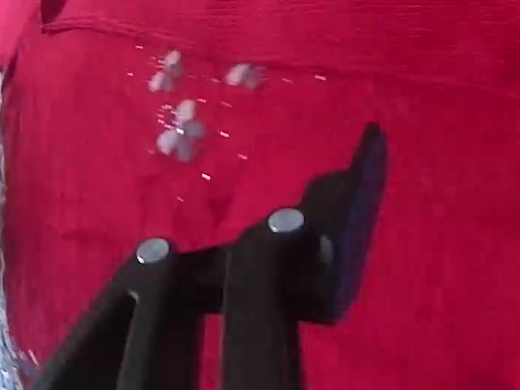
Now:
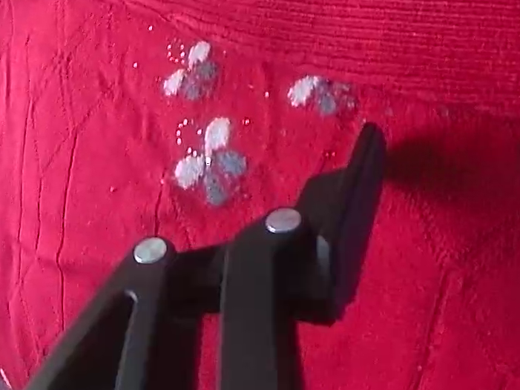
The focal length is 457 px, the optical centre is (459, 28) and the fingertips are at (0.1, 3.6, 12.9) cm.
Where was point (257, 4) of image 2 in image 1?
[206, 18]
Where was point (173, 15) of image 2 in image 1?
[151, 34]
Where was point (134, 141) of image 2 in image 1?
[129, 126]
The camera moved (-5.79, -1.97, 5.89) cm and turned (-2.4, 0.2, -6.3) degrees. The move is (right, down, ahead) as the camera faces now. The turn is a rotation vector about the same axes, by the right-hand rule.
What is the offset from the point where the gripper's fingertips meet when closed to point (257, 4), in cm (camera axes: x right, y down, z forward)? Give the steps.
Same point in image 1: (206, 18)
Lens distortion: too large to triangulate
Depth by eye ≈ 14.1 cm
Right of the camera ≈ -6.7 cm
Down from the camera ≈ -0.8 cm
Offset = (right, down, depth) - fingertips = (-6.7, -0.8, 14.1) - (0.1, 3.6, 12.9) = (-6.8, -4.4, 1.2) cm
Between the fingers? no
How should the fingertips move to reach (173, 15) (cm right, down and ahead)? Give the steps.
Same point in image 1: (151, 34)
Lens distortion: too large to triangulate
Depth by eye ≈ 14.7 cm
Right of the camera ≈ -10.7 cm
Down from the camera ≈ -0.5 cm
Offset = (right, down, depth) - fingertips = (-10.7, -0.5, 14.7) - (0.1, 3.6, 12.9) = (-10.8, -4.1, 1.8) cm
Between the fingers? no
